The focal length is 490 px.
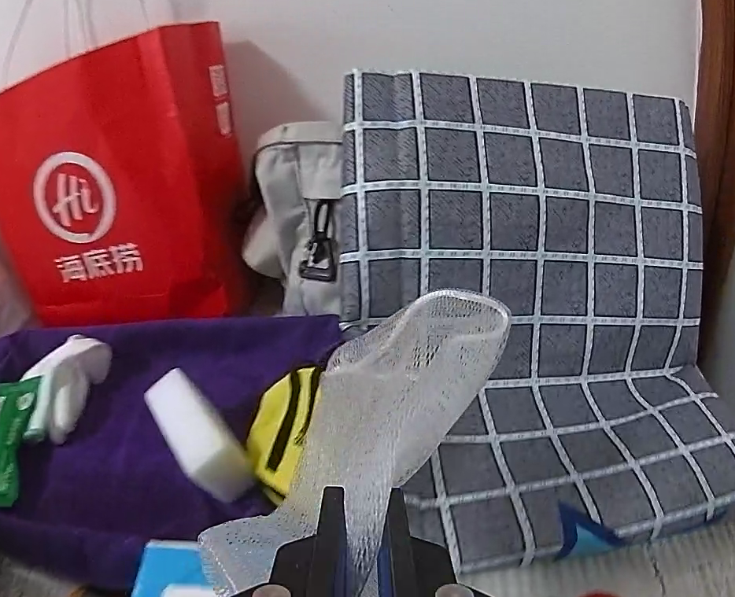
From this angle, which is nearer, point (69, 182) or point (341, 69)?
point (69, 182)

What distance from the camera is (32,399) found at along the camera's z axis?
323 millimetres

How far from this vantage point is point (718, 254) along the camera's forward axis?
43.9 centimetres

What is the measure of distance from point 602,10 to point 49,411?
606mm

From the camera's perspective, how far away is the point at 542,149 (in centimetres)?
30.5

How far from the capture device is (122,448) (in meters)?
0.31

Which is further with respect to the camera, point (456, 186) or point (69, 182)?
point (69, 182)

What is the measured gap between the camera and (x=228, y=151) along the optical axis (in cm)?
41.7

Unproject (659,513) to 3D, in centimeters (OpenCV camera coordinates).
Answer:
(16.2, 11.1, 21.1)

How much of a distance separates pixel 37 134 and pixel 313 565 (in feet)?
1.34

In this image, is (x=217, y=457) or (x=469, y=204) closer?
(x=217, y=457)

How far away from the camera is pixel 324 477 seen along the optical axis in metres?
0.13

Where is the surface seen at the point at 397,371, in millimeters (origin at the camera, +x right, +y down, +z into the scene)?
(10, 24, 156)

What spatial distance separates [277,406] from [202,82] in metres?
0.27

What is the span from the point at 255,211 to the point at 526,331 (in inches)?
10.31

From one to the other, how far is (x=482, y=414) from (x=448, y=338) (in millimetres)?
155

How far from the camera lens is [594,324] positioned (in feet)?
1.02

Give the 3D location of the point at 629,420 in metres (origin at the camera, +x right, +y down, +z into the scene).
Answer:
(0.176, 0.075, 0.282)

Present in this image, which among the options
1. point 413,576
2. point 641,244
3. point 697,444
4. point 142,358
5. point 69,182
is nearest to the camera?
point 413,576

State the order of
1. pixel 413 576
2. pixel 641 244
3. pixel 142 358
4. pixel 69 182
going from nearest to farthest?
pixel 413 576
pixel 641 244
pixel 69 182
pixel 142 358

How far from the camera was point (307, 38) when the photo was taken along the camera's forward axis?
406mm

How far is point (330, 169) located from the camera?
0.35m

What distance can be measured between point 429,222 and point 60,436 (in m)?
0.31
